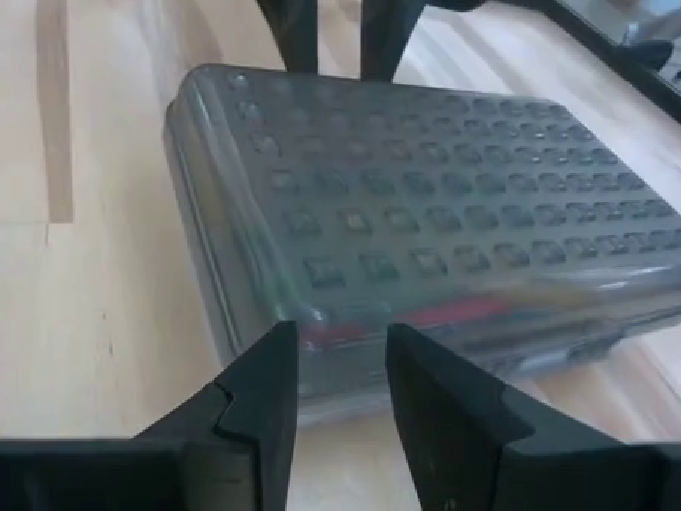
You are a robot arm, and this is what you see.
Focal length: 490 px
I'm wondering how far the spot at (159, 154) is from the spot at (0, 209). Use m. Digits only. 0.073
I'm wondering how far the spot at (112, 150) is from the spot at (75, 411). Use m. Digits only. 0.126
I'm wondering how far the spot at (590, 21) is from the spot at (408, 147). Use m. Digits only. 0.599
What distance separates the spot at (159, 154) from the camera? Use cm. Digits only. 22.5
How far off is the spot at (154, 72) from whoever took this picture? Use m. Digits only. 0.268
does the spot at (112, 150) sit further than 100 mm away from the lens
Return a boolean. true
